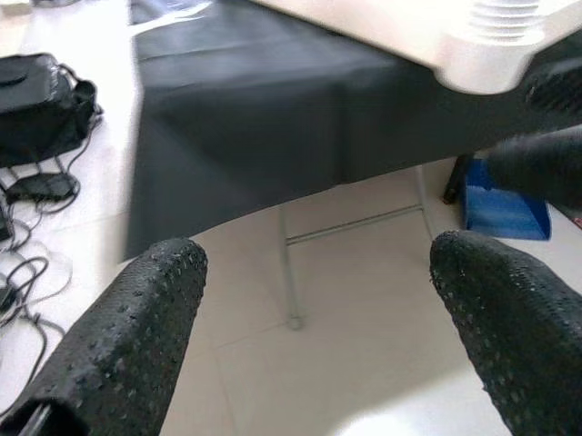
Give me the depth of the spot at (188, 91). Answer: 26.8 centimeters
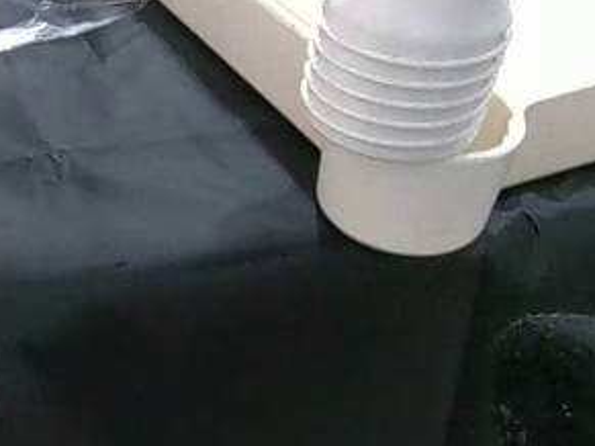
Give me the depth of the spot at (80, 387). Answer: 21.2 centimeters
